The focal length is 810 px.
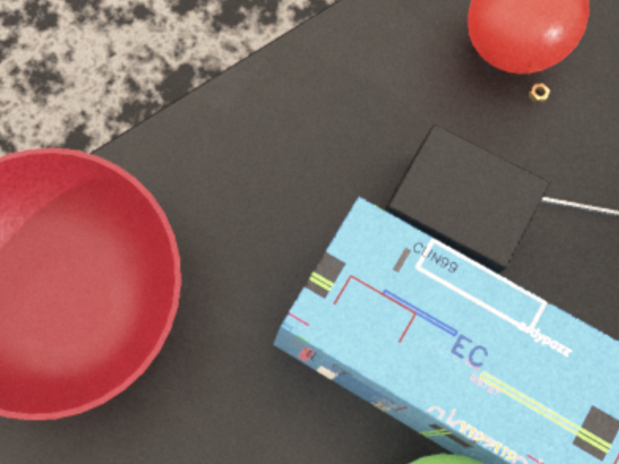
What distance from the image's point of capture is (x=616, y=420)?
41.0 cm

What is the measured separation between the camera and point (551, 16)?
48.1cm

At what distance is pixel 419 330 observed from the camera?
0.412 meters

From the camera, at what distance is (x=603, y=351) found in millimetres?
419

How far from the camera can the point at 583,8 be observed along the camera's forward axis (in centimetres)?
49.1

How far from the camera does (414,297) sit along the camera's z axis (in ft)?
1.367

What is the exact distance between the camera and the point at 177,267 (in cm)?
42.4

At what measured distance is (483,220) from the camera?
1.493ft
